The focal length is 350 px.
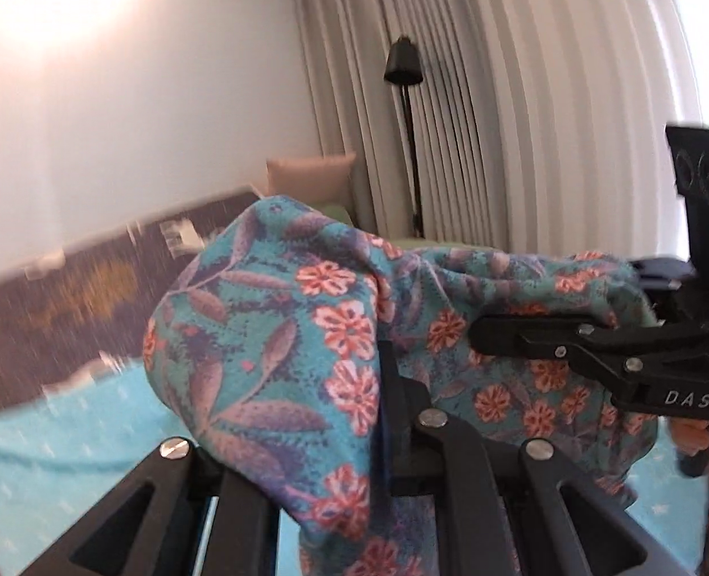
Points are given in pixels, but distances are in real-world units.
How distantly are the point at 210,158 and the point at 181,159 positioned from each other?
12.4 cm

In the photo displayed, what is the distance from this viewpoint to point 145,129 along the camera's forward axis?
104.2 centimetres

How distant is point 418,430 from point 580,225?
1.101 metres

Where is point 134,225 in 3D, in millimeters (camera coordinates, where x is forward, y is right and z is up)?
(1047, -784, 208)

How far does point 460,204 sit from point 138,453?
1.211 meters

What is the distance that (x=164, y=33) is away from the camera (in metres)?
0.974

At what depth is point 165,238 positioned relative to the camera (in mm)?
1060

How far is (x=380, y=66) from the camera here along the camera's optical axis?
3.782 feet

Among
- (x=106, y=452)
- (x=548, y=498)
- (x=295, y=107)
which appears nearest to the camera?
(x=548, y=498)

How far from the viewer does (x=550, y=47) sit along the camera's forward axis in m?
0.731

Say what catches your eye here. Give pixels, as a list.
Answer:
- bed [57, 452]

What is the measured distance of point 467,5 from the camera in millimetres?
829

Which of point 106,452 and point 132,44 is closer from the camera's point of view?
point 106,452

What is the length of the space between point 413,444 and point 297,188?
130.9cm

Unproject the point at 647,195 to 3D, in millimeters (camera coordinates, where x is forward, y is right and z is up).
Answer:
(711, 845, 248)

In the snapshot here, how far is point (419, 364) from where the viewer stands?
140 millimetres

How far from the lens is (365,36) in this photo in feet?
3.694

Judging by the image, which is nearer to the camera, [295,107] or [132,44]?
[132,44]
